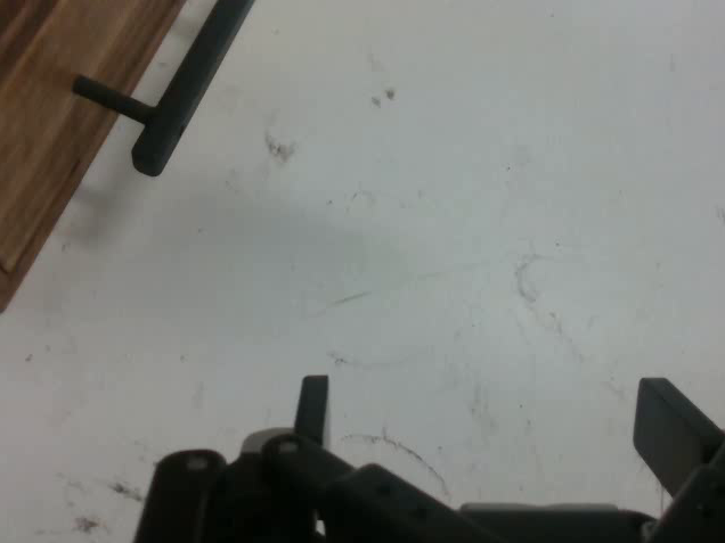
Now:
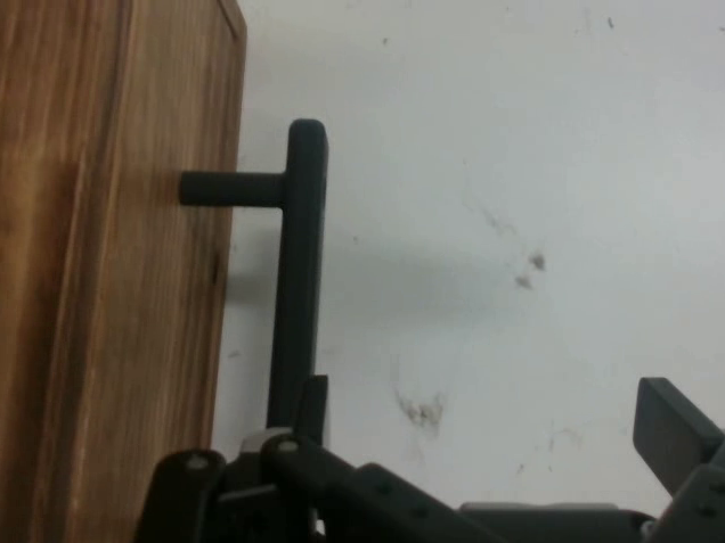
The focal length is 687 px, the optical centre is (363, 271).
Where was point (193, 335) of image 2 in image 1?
[149, 14]
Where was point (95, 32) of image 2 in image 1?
out of view
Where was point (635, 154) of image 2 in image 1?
[474, 59]
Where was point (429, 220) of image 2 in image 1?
[330, 41]
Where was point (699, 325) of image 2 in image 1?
[472, 166]
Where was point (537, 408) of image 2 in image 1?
[354, 174]
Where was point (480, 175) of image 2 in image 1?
[374, 30]
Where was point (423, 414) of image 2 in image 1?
[279, 150]
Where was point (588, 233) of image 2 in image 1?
[427, 91]
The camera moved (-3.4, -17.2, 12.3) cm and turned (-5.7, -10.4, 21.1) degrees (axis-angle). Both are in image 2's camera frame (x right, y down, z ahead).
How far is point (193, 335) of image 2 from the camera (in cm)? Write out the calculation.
Match in image 1: (149, 14)
Lens distortion: small
Without the rotation = (149, 14) rotated by (5.7, 10.4, -21.1) degrees = (184, 22)
Parallax in y = 22 − 335 = -313 px
Pixels from centre = 22 − 271 = -249 px
Depth = (focal length × move down − pixels from centre × move ahead) ÷ parallax = (687 × (-17.2) − (-249) × 12.3) ÷ (-313) = (-11816.4 − (-3062.7)) ÷ (-313) = -8753.7 ÷ (-313) = 28.0 cm
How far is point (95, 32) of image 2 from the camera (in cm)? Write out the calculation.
Match in image 1: out of view, so can't triangulate
Estimated depth ≈ 20.7 cm
